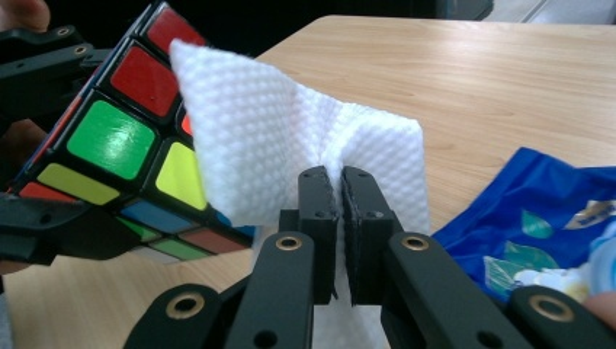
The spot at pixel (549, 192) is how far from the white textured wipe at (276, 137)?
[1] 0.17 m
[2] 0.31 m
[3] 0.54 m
1
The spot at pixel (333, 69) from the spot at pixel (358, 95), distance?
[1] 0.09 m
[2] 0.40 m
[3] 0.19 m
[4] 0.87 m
1
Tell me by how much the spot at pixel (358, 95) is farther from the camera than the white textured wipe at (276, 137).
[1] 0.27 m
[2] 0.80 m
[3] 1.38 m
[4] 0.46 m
1
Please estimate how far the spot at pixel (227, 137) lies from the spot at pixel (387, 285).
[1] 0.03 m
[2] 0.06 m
2
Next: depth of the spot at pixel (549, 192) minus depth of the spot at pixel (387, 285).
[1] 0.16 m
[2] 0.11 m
2
